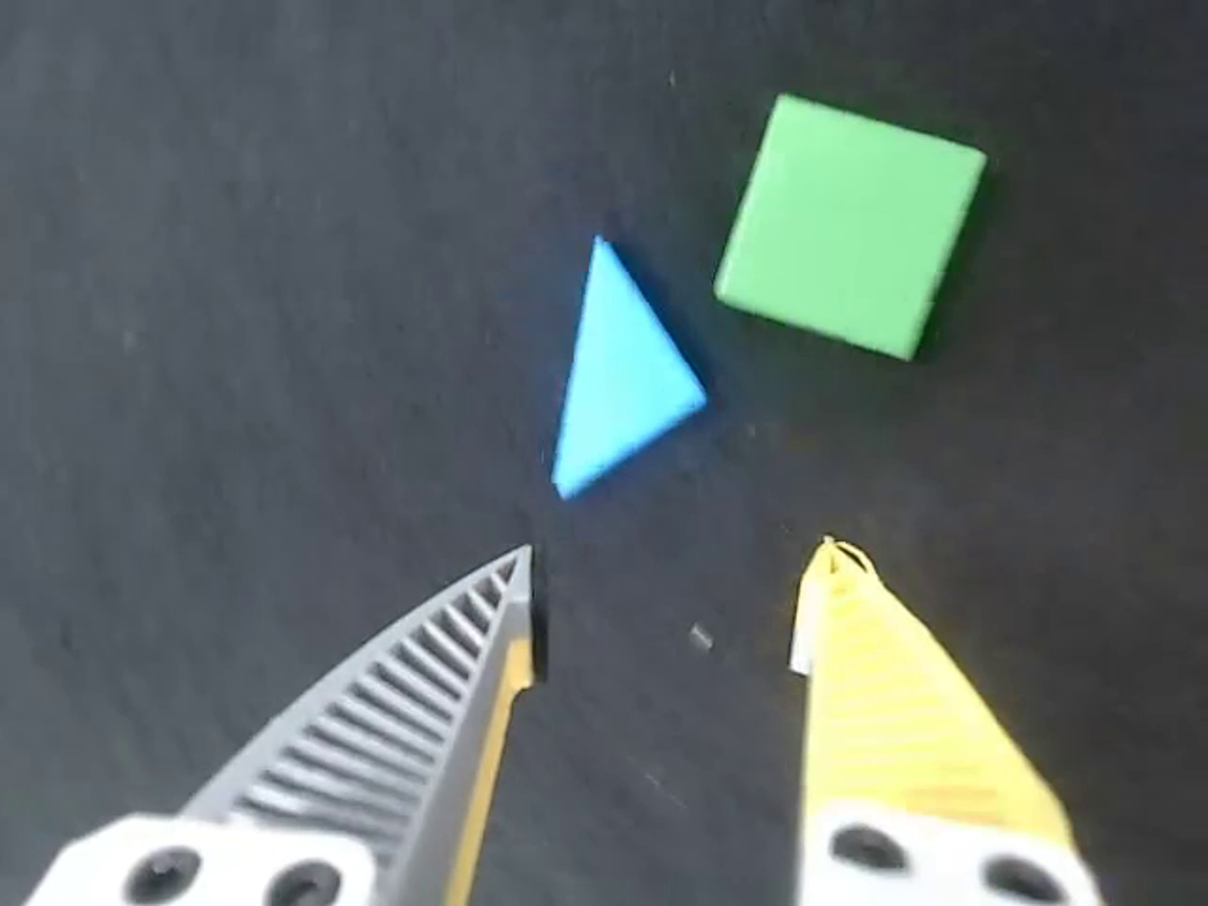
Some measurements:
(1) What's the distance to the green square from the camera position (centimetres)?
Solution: 14.0
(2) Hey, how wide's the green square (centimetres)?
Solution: 3.4
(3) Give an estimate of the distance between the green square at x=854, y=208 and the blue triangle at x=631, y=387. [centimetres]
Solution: 4.8
